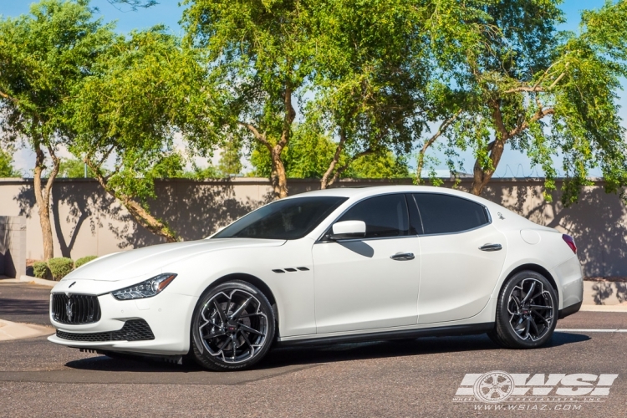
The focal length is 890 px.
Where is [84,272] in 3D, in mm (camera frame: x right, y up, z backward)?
(-1959, -548, -7641)

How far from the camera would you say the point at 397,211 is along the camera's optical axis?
8539 millimetres

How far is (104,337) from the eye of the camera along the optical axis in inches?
285

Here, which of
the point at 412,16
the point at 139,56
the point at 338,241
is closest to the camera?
the point at 338,241

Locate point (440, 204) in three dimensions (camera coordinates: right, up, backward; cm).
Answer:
(126, 5, -884)

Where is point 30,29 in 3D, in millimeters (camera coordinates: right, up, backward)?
(-8087, 5124, -25484)

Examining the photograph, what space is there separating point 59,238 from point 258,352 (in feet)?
69.3

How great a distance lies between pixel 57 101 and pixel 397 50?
11.3 metres

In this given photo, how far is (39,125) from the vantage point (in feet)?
85.6

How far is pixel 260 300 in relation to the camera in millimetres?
7410

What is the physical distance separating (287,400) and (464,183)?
17770mm

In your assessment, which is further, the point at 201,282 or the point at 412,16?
the point at 412,16

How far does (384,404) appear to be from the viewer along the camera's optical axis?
19.6 feet

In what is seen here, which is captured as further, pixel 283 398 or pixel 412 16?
pixel 412 16

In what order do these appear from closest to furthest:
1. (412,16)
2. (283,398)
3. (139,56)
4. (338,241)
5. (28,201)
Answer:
(283,398) → (338,241) → (412,16) → (139,56) → (28,201)

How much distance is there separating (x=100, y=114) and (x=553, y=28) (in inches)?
432

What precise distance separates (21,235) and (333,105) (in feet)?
33.1

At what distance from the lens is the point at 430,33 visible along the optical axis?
1812 cm

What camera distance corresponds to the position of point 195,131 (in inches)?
822

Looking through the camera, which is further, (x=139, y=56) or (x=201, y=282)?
(x=139, y=56)

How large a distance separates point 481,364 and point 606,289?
1433cm

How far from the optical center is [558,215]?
76.9 ft

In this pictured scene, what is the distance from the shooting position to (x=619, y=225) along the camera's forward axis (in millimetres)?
23078
